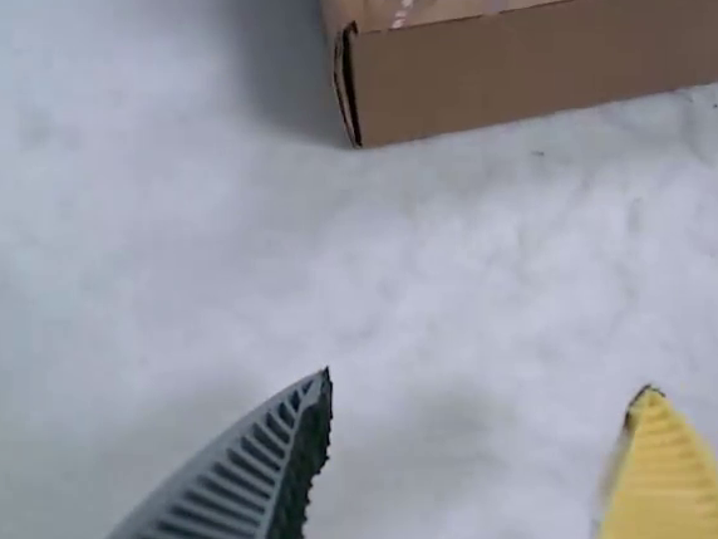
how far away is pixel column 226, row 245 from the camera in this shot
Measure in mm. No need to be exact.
176
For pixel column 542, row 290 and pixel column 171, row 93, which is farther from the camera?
pixel column 171, row 93
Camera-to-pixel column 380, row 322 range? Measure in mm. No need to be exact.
165
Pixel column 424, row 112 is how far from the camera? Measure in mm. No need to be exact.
174
